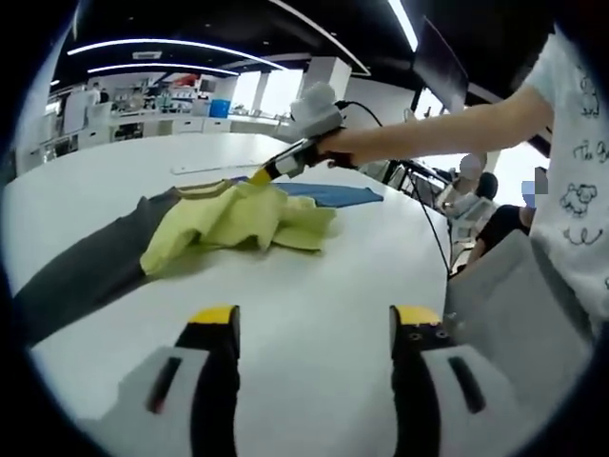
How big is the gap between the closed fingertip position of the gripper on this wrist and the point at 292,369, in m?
0.072

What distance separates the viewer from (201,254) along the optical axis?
0.704ft

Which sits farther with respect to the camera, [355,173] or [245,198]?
[355,173]

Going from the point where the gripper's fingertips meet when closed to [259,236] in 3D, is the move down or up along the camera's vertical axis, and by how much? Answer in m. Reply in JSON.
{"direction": "up", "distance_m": 0.032}

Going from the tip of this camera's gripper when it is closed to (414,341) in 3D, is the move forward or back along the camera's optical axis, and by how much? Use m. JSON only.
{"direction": "back", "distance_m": 0.054}

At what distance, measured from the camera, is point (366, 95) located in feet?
14.533

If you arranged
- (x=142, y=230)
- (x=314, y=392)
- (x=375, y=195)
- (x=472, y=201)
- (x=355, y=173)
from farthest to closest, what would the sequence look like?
1. (x=472, y=201)
2. (x=355, y=173)
3. (x=375, y=195)
4. (x=142, y=230)
5. (x=314, y=392)

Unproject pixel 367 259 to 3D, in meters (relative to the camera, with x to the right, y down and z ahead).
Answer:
(0.086, 0.058, 0.301)

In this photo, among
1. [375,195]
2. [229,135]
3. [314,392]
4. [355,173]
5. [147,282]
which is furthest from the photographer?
[229,135]

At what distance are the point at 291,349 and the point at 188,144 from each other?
79.8 cm

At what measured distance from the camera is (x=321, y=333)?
6.73 inches

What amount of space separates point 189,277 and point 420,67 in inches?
39.82

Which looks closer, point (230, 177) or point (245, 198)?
point (245, 198)

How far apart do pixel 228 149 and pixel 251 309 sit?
2.214ft

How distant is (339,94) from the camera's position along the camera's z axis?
4.111m

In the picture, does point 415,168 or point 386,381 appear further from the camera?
point 415,168

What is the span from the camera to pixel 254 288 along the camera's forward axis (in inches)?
7.84

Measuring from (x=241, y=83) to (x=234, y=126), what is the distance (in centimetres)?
505.9

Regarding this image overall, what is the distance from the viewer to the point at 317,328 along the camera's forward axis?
0.575 feet

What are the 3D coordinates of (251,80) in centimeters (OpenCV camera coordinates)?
(-212.2, -493.1, 549.0)

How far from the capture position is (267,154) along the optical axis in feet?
2.396

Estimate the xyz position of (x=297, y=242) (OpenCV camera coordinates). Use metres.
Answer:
(-0.022, 0.028, 0.282)

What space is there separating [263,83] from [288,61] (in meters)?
1.273

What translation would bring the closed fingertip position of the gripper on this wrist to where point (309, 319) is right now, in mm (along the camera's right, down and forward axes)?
(0, 46, 59)

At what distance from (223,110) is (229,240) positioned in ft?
8.888

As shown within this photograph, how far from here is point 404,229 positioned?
44.9 cm

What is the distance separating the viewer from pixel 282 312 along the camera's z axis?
0.598 feet
